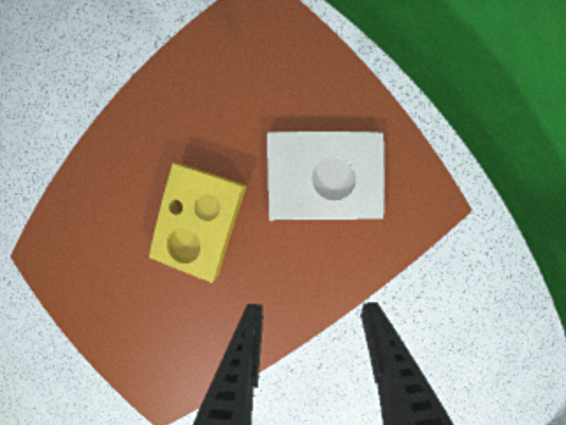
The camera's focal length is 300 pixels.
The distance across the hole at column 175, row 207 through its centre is 1.2cm.
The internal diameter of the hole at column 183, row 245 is 2.9cm.
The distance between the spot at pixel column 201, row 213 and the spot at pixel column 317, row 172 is 9.4cm.
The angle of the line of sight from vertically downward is 8°.
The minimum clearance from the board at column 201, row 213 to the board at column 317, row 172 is 1.8cm.
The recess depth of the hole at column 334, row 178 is 0.7cm.
